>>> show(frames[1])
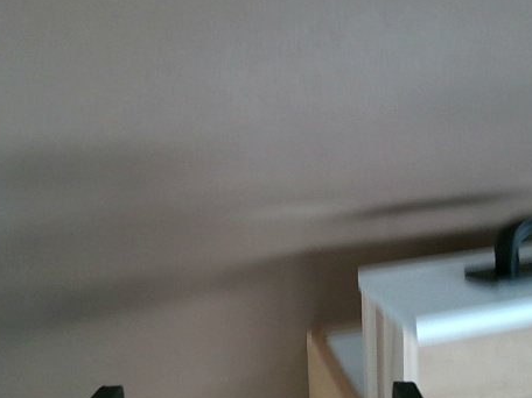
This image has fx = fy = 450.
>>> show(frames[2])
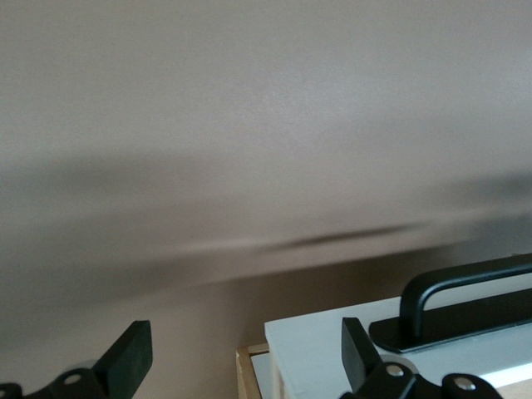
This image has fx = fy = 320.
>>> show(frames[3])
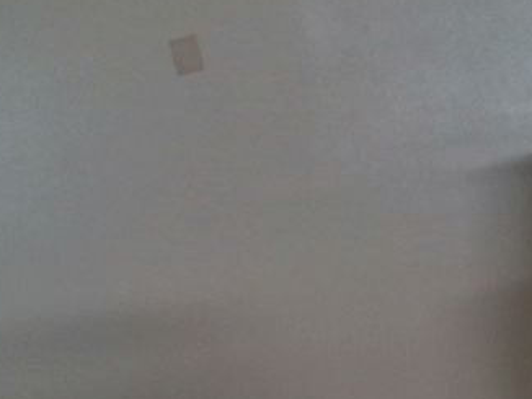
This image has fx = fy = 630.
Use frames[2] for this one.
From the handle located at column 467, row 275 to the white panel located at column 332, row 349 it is 9.5 cm.
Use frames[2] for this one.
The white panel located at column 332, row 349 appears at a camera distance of 19.5 cm.
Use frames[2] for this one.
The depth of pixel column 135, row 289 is 30.1 cm.
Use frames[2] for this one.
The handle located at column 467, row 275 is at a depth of 19.7 cm.
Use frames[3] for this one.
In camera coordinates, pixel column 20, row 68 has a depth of 56.9 cm.
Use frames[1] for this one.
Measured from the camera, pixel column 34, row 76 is 33.8 cm away.
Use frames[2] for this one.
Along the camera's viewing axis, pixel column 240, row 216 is 31.1 cm out.
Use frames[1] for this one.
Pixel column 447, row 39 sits 38.7 cm from the camera.
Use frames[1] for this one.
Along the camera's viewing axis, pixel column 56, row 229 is 36.1 cm out.
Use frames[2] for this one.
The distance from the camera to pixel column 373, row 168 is 33.7 cm.
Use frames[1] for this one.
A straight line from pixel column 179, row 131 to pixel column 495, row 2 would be 29.4 cm long.
